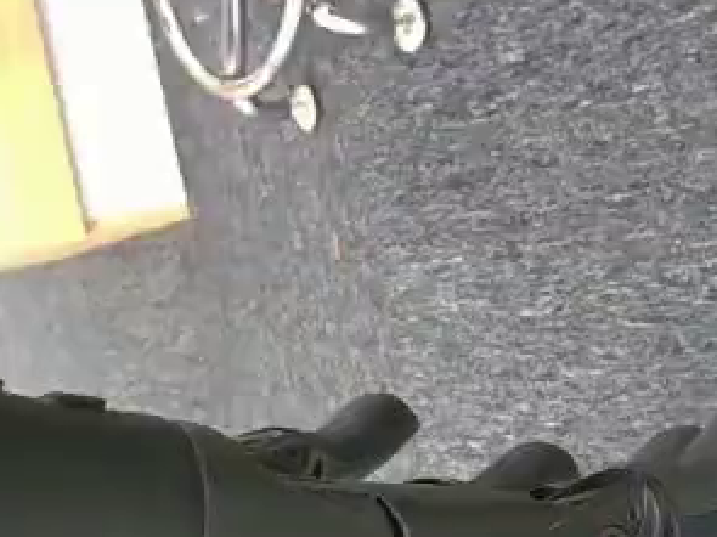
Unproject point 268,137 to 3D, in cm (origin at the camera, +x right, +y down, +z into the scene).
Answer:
(-9.3, -14.2, 118.1)

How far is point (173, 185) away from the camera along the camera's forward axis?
1.401m

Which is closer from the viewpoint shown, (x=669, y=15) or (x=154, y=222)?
(x=669, y=15)

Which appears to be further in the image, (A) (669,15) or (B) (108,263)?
(B) (108,263)

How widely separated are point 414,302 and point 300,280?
0.205m

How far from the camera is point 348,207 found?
3.538ft

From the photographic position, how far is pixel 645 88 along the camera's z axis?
0.748 meters

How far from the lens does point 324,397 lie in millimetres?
1197

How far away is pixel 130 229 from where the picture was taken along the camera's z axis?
59.53 inches

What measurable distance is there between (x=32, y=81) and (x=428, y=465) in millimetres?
803

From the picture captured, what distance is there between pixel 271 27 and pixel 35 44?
50.0 centimetres

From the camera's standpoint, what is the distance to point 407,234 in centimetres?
101.2

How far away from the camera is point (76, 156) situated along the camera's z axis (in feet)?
5.028

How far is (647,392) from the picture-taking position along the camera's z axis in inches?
31.38

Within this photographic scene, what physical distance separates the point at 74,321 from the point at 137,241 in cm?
35.0

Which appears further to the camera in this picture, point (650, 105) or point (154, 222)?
point (154, 222)

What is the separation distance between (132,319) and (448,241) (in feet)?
2.541

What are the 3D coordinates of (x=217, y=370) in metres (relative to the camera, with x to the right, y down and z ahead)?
(-0.179, 0.135, 1.414)

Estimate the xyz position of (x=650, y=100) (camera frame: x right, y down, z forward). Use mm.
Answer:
(211, -121, 744)

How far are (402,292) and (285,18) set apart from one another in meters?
0.300

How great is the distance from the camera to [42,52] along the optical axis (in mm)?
1498
